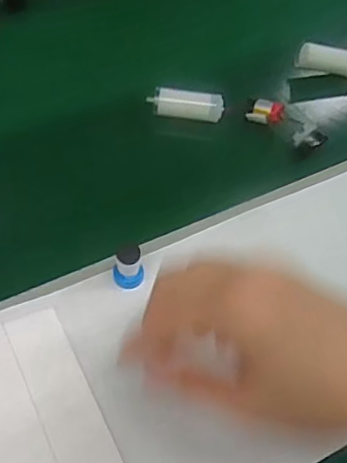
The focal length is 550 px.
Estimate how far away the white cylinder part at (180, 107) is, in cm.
42.0
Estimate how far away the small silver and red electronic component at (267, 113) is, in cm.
41.7
